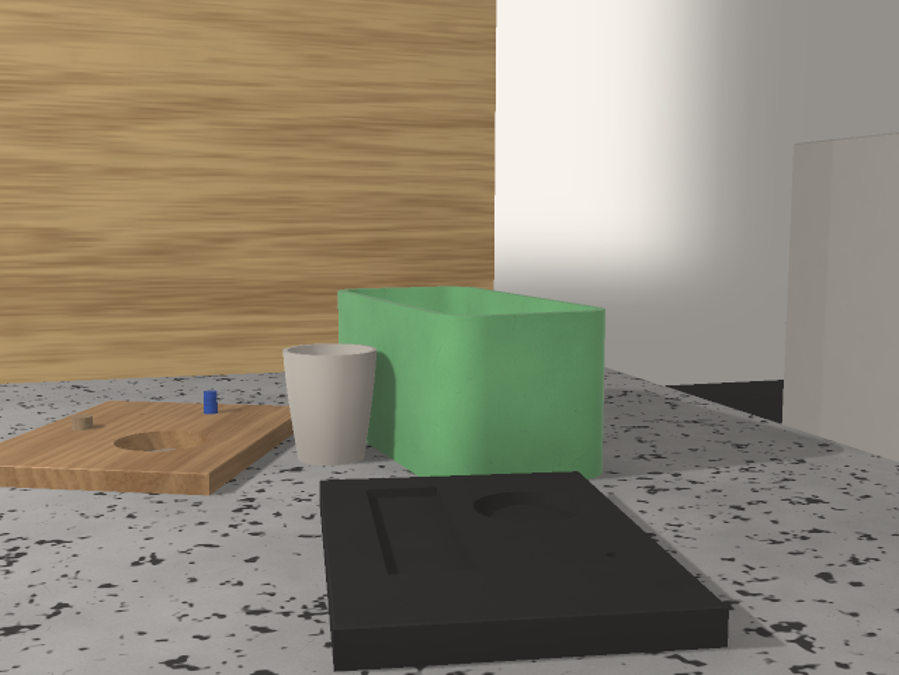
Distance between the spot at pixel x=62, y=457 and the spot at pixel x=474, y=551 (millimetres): 234 millimeters
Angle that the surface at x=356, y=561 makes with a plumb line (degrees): 90°
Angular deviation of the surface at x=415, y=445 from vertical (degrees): 0°
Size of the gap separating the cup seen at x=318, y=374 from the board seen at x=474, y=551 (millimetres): 71 millimeters
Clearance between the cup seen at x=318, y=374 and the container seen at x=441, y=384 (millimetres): 4 millimeters
